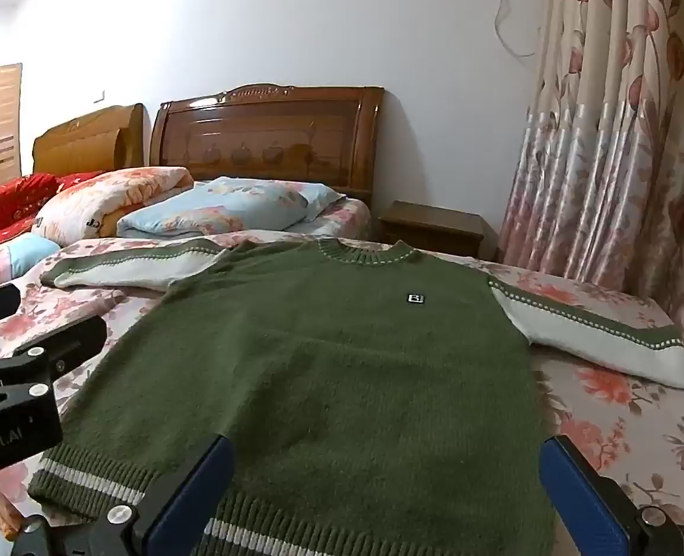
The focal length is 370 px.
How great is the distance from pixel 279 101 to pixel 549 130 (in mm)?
1402

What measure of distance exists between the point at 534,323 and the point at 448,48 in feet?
5.738

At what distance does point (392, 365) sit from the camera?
321 millimetres

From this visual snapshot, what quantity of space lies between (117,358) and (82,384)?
0.159ft

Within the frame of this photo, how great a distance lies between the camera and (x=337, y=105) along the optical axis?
1786 mm

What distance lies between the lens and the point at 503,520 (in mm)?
177

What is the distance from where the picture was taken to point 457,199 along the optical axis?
183.6 centimetres

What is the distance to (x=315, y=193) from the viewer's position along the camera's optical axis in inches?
63.48

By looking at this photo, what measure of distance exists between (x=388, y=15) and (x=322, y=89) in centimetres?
56.1

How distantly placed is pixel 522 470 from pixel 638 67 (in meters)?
0.691

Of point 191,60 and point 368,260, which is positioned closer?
point 368,260

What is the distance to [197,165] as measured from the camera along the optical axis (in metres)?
2.071

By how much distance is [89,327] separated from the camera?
0.443 ft

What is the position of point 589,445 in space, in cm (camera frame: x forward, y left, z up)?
(23.1, -20.9, -13.7)

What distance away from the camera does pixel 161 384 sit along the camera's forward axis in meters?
0.288

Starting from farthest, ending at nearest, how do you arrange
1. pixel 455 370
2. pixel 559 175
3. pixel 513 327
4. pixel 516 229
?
pixel 516 229, pixel 559 175, pixel 513 327, pixel 455 370

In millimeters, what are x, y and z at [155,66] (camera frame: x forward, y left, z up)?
(2051, 1366, 1550)

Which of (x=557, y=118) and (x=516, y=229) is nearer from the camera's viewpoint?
(x=557, y=118)

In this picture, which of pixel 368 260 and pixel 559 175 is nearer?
pixel 368 260

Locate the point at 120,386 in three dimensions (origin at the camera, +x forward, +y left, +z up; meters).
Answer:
(0.281, 0.208, -0.090)

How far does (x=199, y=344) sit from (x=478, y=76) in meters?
1.828

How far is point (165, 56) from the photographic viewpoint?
6.575 ft

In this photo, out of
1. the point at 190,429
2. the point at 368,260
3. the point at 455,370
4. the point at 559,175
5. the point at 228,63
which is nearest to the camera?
the point at 190,429
